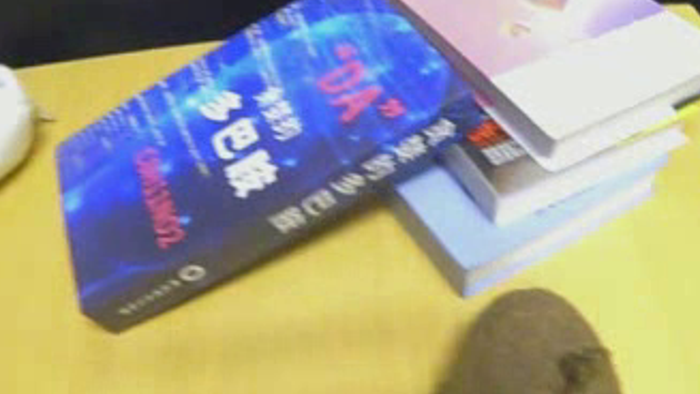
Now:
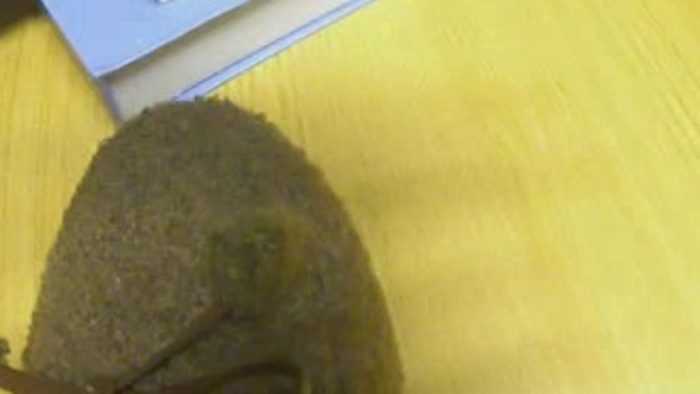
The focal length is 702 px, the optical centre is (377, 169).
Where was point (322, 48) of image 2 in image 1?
[577, 254]
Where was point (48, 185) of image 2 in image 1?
[416, 325]
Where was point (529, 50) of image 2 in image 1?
[697, 262]
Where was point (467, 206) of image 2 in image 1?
[659, 353]
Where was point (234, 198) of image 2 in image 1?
[573, 349]
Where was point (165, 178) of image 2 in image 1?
[539, 338]
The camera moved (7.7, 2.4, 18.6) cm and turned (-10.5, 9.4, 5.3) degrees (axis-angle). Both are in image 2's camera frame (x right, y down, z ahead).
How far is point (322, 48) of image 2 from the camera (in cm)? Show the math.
In image 1: (577, 254)
Lens distortion: too large to triangulate
Depth ~ 26.1 cm
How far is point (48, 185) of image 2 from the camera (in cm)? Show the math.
In image 1: (416, 325)
Lens distortion: too large to triangulate
Depth ~ 22.6 cm
